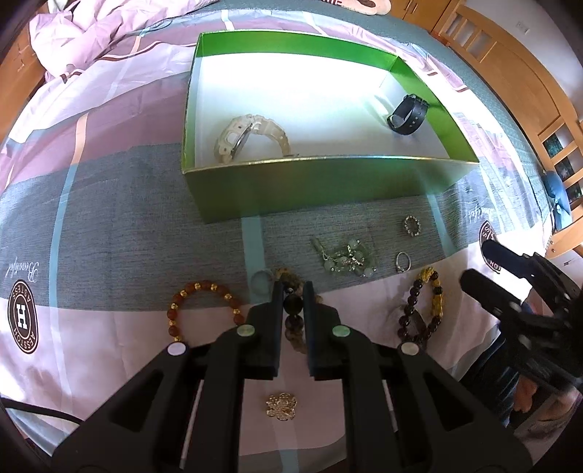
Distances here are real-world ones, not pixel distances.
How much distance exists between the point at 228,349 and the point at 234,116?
21.8 centimetres

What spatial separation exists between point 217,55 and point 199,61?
0.115ft

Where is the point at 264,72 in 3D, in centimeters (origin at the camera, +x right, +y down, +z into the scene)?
(-3.4, -20.5, 23.4)

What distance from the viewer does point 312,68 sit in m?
0.241

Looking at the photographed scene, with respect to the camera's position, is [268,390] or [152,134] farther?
[152,134]

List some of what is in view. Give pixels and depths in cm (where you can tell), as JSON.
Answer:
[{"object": "patchwork bedsheet", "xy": [120, 203], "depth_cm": 15.5}, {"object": "rumpled pink quilt", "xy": [84, 39]}, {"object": "dark bead bracelet", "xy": [293, 309]}, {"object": "green box", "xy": [321, 181], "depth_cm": 14.7}]

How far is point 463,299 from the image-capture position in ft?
0.633

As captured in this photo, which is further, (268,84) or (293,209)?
(268,84)

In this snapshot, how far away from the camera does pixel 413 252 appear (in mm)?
199

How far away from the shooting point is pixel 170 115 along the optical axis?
0.643 feet

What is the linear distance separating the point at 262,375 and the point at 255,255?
0.350 ft

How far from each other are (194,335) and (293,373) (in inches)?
3.06

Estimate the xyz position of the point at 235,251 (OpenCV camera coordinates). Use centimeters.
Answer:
(-4.2, 1.5, 16.5)

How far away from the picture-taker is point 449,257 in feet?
0.672

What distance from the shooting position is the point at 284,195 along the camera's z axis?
0.505ft

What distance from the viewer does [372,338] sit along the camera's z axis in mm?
163

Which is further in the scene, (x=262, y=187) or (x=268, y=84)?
(x=268, y=84)

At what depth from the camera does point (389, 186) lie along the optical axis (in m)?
0.181
